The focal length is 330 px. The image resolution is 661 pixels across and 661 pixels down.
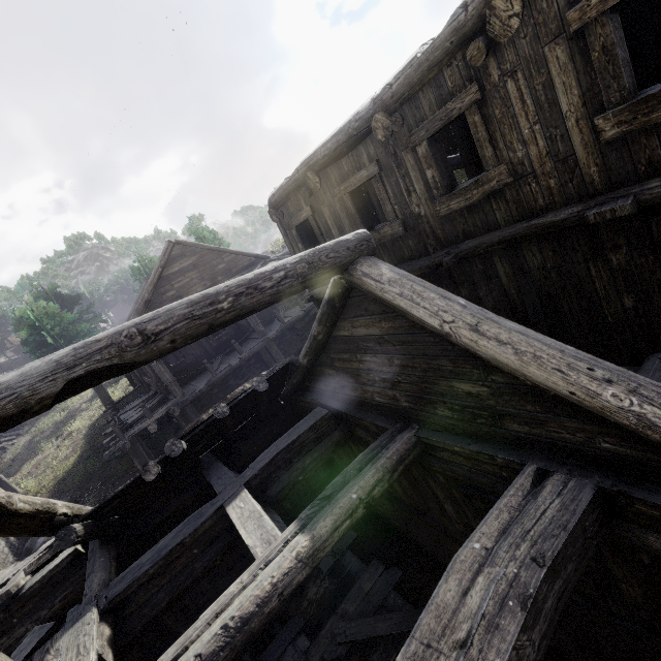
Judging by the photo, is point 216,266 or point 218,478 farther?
point 216,266

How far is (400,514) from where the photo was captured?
25.9 feet

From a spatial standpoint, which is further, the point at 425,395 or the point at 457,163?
the point at 457,163

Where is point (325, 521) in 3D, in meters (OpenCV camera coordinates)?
(-0.06, 2.30, 3.99)

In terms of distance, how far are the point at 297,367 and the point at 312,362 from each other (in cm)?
49

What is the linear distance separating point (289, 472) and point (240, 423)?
7.98 feet

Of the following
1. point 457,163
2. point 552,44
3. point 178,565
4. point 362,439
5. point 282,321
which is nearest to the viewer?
point 552,44

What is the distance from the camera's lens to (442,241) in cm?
611

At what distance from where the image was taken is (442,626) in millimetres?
2447

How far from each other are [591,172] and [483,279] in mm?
2078

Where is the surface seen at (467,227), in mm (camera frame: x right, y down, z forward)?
(2332, -1751, 5633)

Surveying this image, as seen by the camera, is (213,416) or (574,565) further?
(213,416)

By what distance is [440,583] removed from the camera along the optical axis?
271 centimetres

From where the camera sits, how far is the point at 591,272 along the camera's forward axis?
4.66 m

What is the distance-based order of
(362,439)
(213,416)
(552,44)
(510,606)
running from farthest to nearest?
1. (362,439)
2. (213,416)
3. (552,44)
4. (510,606)

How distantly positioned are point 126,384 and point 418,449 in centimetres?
3108

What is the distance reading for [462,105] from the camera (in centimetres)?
465

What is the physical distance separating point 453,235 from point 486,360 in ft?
11.1

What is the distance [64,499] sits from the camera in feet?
54.0

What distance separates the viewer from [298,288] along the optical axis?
3977 millimetres

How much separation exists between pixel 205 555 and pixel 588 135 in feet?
25.5

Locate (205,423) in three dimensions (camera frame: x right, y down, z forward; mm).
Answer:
(-2228, 1659, 5867)

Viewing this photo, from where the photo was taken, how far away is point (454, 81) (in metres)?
4.64
